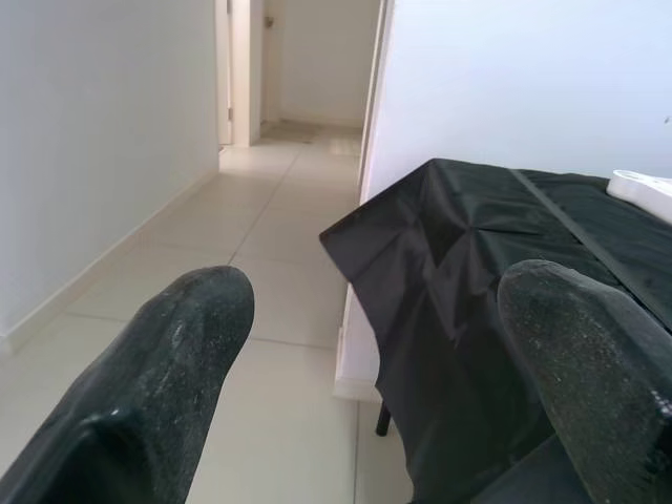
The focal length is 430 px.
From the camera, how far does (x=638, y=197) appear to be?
2.183ft

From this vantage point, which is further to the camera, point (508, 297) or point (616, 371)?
point (508, 297)

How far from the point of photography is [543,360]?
8.5 cm

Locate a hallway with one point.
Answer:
[299, 63]

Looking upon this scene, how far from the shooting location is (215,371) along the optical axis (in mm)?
78

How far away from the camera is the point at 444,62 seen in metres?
0.76

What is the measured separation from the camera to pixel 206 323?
0.08 metres

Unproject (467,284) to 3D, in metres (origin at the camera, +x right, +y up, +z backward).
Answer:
(0.138, -0.035, -0.471)

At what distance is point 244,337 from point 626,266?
483mm

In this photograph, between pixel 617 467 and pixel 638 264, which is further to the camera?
pixel 638 264

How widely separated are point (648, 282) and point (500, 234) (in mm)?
151

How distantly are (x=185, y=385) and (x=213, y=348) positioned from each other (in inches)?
0.43

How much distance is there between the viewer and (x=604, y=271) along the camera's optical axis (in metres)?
0.44

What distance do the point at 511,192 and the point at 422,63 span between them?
0.965 ft

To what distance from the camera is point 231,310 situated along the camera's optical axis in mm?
85

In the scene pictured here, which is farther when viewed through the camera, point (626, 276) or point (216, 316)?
point (626, 276)

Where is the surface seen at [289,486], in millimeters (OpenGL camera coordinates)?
(-115, -513, -937)

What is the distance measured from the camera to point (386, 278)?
71.2 cm
